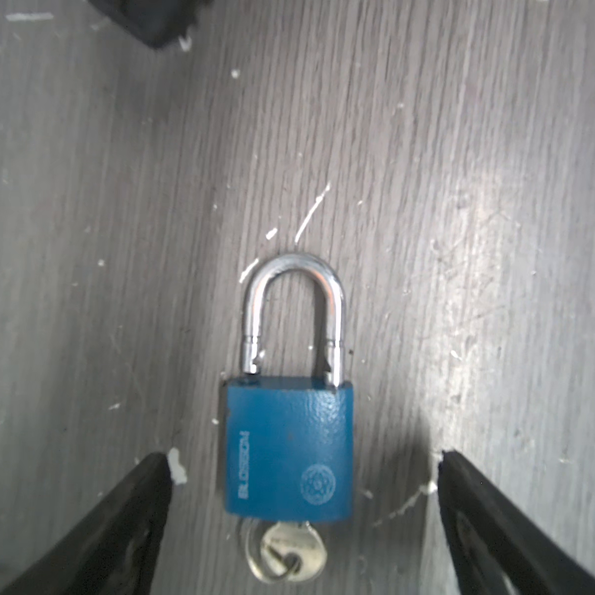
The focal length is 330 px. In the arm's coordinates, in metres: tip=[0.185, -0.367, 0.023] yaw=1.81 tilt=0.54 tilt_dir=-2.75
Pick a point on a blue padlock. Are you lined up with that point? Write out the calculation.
Blue padlock: at (290, 445)
Where the gripper would land: (298, 476)
Gap right in the image ≈ -0.002 m
Gap up in the image ≈ 0.009 m
Image right, in the arm's axes = (cos(yaw), sin(yaw)) = (cos(1.81), sin(1.81)) = (-0.237, 0.972)
Image up, in the arm's axes = (-sin(yaw), cos(yaw)) = (-0.972, -0.237)
Move = gap right × image right + gap up × image up = -0.002 × (-0.237, 0.972) + 0.009 × (-0.972, -0.237) = (-0.008, -0.004) m
Goal = tip + move = (0.185, -0.367) + (-0.008, -0.004) = (0.177, -0.371) m
Distance to move = √((-0.008)² + (-0.004)²) = 0.009 m
Lined up (within 0.02 m)? 0.009 < 0.02, so yes
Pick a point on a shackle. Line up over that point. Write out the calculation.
Shackle: at (296, 261)
Where the gripper would land: (298, 476)
Gap right in the image ≈ -0.001 m
Gap up in the image ≈ 0.059 m
Image right, in the arm's axes = (cos(yaw), sin(yaw)) = (cos(1.81), sin(1.81)) = (-0.237, 0.972)
Image up, in the arm's axes = (-sin(yaw), cos(yaw)) = (-0.972, -0.237)
Move = gap right × image right + gap up × image up = -0.001 × (-0.237, 0.972) + 0.059 × (-0.972, -0.237) = (-0.057, -0.015) m
Goal = tip + move = (0.185, -0.367) + (-0.057, -0.015) = (0.128, -0.382) m
Distance to move = √((-0.057)² + (-0.015)²) = 0.059 m
Already lined up (within 0.02 m)? 0.059 ≥ 0.02, so no
